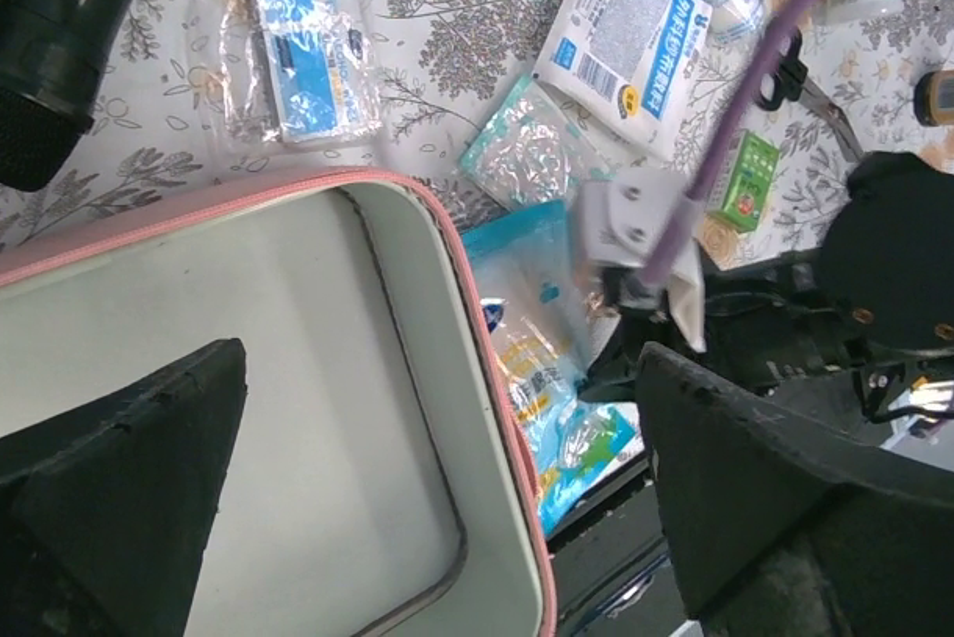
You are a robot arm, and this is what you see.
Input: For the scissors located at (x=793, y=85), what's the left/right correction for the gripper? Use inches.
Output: 9.7 to the right
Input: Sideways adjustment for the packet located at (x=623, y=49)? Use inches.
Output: 4.1 to the right
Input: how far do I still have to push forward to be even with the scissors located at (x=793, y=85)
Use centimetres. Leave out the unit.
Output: 31.8
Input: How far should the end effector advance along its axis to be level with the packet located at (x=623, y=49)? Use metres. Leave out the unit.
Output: 0.258
